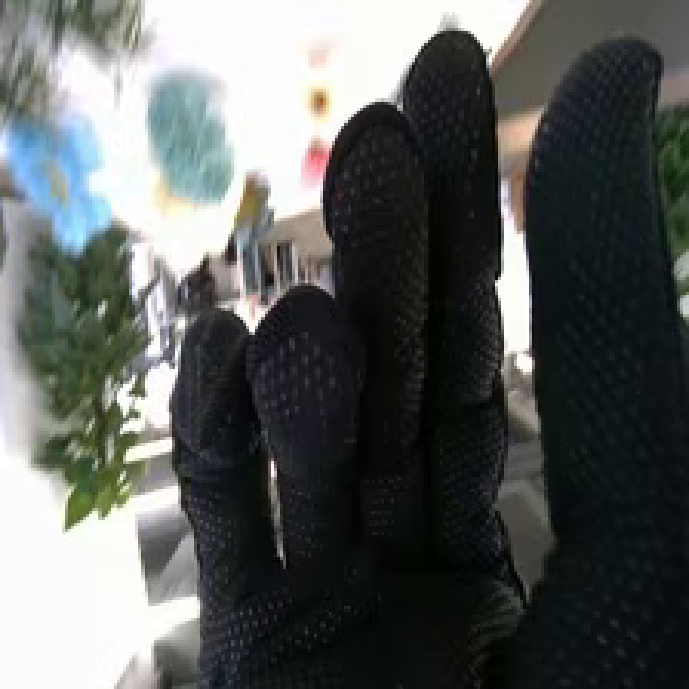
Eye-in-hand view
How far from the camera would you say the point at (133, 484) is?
3180 millimeters
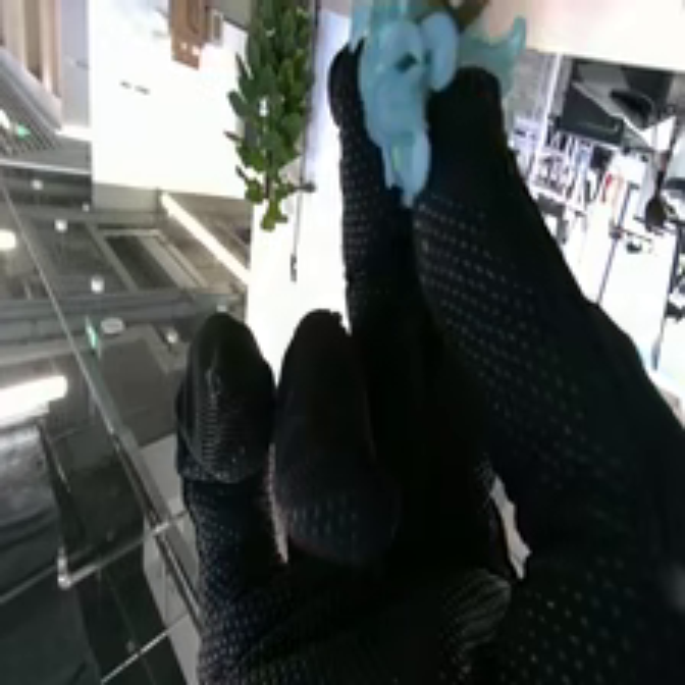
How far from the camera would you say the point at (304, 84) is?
2458 millimeters
